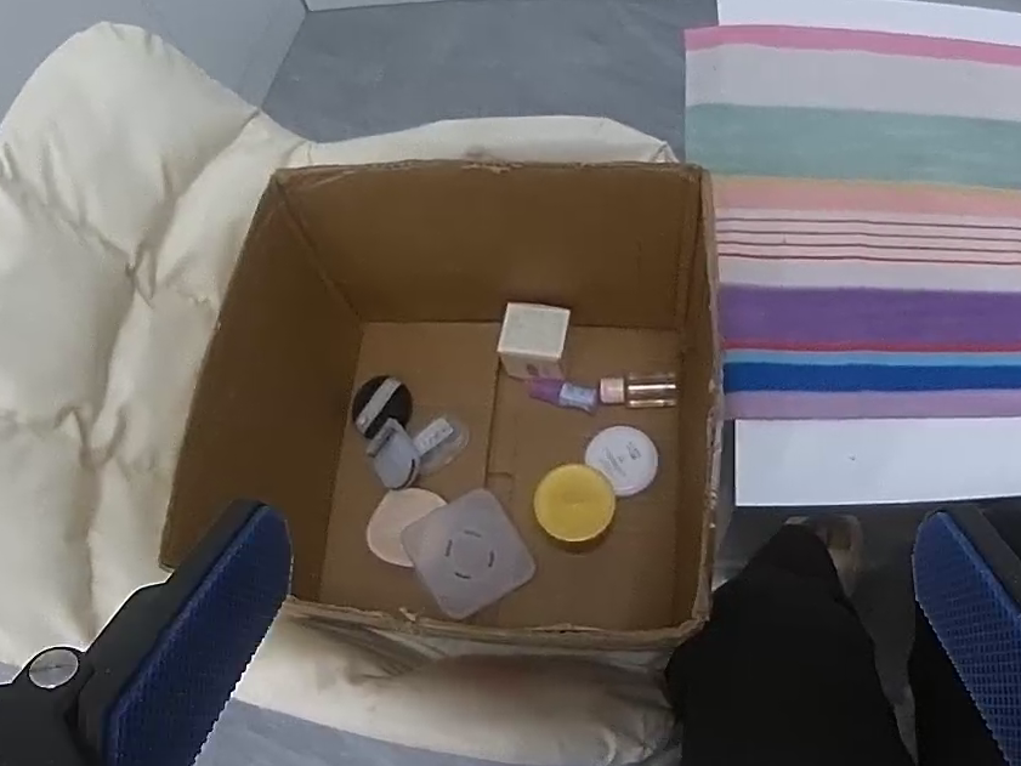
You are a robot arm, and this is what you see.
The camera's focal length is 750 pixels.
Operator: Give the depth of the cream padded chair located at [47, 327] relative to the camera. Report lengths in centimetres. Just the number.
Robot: 44.0
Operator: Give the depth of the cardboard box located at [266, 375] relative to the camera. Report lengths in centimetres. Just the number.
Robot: 47.2
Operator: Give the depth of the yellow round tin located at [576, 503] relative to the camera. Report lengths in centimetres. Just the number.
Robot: 50.2
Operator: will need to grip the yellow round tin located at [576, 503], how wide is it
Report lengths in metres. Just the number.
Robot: 0.058
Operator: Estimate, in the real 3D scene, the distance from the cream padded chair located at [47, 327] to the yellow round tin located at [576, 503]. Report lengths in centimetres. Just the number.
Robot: 41.3
